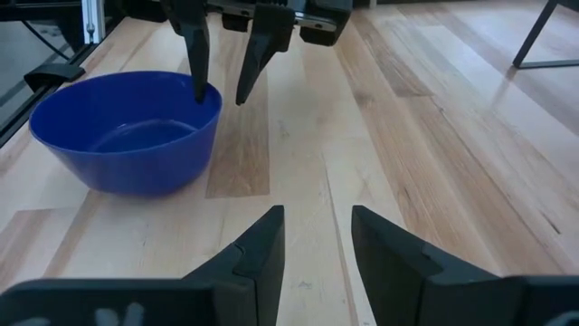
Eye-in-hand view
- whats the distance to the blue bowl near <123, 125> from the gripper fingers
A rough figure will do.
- roughly 8 in
